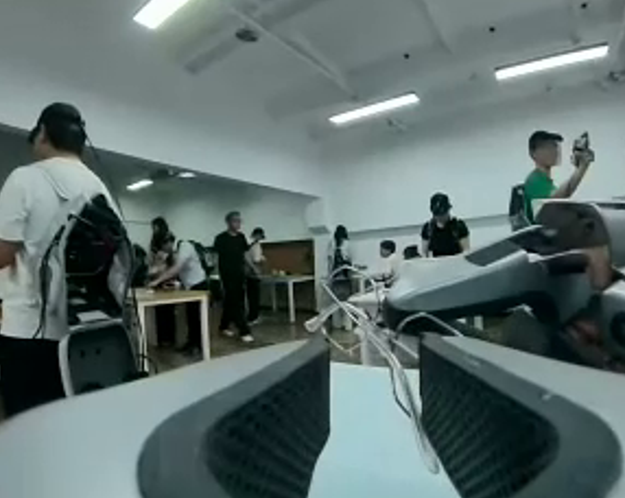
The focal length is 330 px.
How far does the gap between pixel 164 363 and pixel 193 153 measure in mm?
2235

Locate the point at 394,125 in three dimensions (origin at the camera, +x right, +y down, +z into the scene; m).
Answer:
(1.249, -1.906, 4.752)

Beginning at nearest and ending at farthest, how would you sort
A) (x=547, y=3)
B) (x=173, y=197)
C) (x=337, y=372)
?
1. (x=337, y=372)
2. (x=547, y=3)
3. (x=173, y=197)

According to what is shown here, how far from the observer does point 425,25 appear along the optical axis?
2.919 metres

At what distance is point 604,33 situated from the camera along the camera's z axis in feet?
8.079

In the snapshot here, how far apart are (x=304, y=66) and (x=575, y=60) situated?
10.383 ft

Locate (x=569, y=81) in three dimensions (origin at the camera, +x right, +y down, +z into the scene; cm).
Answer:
(352.5, -221.4, 330.9)

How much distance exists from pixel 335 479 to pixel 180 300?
2.717m

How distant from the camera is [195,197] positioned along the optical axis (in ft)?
19.232

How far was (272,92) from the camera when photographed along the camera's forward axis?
4.302 m

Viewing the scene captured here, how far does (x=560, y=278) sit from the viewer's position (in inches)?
5.93

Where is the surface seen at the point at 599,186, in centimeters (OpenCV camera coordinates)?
(378.2, -67.7, 333.1)

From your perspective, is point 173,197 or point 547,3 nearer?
point 547,3

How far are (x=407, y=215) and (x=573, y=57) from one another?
3.035 meters

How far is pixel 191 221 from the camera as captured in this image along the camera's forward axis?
5887 millimetres

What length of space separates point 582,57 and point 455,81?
176.6 centimetres

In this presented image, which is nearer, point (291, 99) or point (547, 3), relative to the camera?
point (547, 3)

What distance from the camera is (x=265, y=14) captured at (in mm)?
2675

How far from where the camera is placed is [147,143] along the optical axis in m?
3.234

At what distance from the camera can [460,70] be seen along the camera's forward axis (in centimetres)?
345.3

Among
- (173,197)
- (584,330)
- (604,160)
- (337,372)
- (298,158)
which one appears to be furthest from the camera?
(173,197)

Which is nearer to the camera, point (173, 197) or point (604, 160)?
point (604, 160)

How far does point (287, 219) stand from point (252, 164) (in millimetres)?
1280
